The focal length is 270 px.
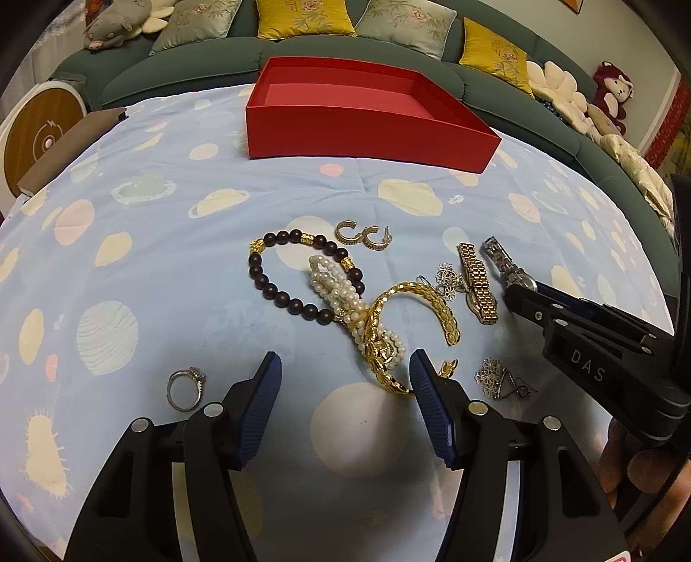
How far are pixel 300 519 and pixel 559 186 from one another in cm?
49.8

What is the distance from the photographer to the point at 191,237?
0.15 metres

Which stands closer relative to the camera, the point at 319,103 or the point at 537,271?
the point at 537,271

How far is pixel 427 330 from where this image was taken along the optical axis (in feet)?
0.47

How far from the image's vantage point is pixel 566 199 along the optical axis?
28.9cm

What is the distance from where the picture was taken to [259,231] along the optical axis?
0.16 metres

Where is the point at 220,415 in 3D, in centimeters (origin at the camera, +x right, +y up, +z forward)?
(-3.9, -3.8, 6.9)

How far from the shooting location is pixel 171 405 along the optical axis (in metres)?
0.10

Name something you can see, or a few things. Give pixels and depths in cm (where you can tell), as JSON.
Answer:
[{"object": "gold chain bangle", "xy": [415, 311]}, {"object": "red open box", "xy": [367, 130], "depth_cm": 19.3}, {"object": "pearl strand", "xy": [337, 294]}, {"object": "ring", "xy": [184, 387]}, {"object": "gold watch", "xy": [477, 281], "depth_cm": 16.2}, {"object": "dark bead bracelet", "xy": [277, 277]}]

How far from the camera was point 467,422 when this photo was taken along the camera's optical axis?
0.07 m

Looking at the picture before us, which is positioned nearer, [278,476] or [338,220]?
[278,476]

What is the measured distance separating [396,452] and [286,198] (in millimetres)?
172

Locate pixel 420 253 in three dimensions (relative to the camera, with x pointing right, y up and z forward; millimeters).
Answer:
(49, 24, 172)

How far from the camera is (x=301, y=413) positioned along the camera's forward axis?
112 millimetres

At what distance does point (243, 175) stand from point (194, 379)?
156 millimetres

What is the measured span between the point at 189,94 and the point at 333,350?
0.44 m

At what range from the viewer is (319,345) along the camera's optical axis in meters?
0.13

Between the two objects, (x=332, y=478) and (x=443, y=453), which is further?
(x=332, y=478)
